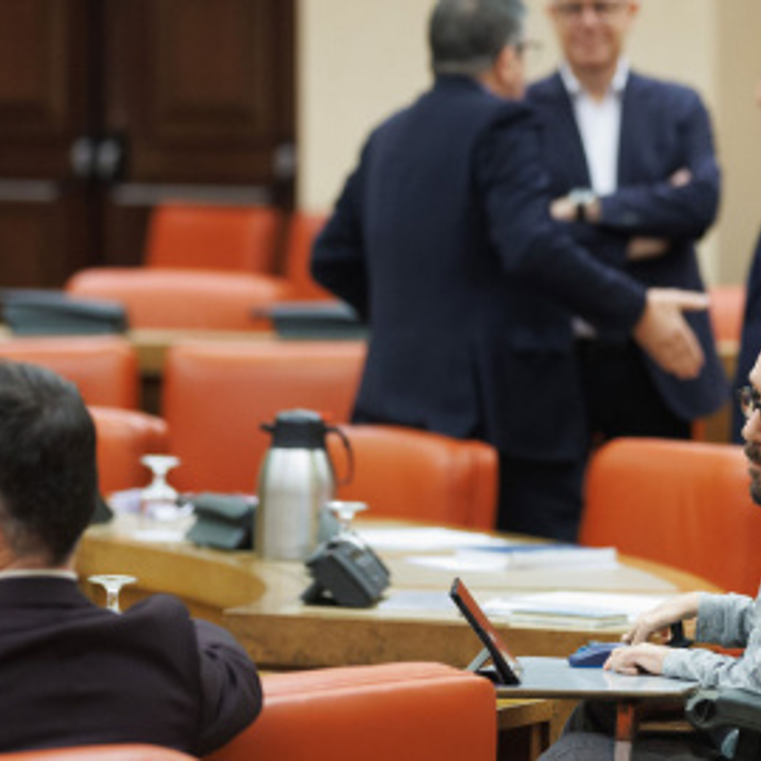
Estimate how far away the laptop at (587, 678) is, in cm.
484.6
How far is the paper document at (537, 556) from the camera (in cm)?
677.4
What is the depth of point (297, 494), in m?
6.803
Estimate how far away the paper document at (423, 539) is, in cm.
713.8
